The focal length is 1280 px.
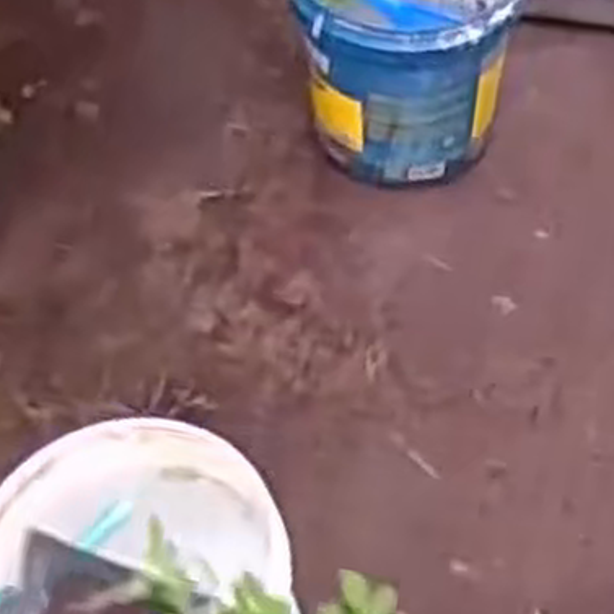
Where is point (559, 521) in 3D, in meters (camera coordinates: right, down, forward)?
(0.318, 0.270, 1.604)

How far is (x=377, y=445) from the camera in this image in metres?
1.657

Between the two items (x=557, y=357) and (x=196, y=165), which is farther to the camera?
(x=196, y=165)

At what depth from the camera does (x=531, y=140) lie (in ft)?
6.092

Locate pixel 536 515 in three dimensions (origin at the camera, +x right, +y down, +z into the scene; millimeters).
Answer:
(290, 262, 1610)

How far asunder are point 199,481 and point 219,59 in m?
0.869

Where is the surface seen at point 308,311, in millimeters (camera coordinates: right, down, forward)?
(3, 6, 1705)

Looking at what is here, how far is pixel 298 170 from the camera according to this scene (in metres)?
1.865

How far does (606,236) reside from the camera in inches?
70.08

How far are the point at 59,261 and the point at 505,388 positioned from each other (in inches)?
24.75

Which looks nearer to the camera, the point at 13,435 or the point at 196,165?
the point at 13,435

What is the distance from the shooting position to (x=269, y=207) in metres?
1.822

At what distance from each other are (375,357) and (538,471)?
0.844 feet

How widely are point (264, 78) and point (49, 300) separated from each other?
0.499m

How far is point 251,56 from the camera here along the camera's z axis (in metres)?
2.013

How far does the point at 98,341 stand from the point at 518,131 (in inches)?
26.54

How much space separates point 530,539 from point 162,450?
51.5cm

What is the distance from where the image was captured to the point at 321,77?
1.693 m

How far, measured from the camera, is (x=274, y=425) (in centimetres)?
167.7

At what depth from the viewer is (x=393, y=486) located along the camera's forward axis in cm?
163.7
